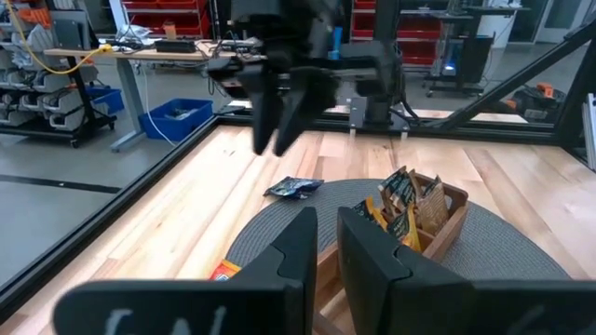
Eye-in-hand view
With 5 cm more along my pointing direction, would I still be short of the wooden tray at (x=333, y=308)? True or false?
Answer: true
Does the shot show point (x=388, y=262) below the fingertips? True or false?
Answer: true
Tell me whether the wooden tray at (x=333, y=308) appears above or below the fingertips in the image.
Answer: below
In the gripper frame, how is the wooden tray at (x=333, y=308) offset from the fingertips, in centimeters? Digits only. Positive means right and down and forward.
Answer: [2.1, 16.2, 12.3]
